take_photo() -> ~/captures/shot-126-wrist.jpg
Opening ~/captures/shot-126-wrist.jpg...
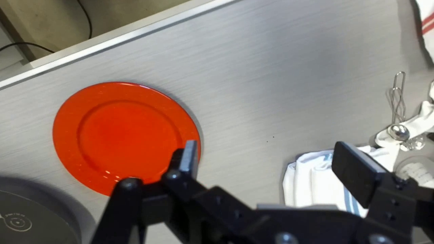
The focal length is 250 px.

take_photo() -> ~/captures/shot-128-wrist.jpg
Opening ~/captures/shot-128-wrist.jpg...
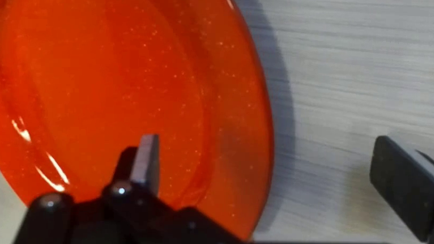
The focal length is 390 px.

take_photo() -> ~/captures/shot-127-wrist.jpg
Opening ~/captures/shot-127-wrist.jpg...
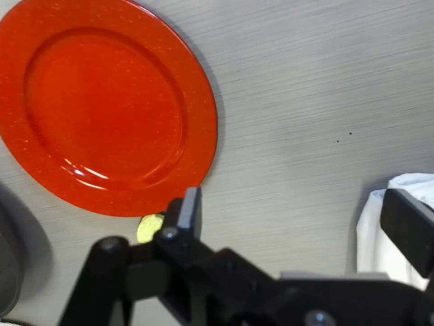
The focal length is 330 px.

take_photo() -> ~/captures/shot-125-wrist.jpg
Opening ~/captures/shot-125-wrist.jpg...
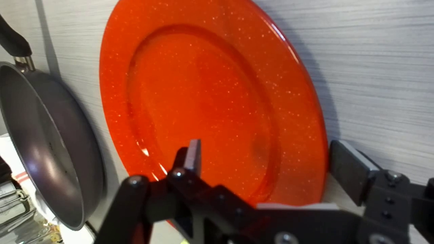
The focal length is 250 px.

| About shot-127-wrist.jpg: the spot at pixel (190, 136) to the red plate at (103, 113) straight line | 10.3 cm |
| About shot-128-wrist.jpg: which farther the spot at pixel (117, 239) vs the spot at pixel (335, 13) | the spot at pixel (335, 13) |
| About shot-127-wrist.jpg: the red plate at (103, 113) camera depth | 37.8 cm |
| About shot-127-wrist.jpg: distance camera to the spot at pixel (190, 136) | 36.3 cm |
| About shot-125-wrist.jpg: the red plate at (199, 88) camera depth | 22.2 cm |
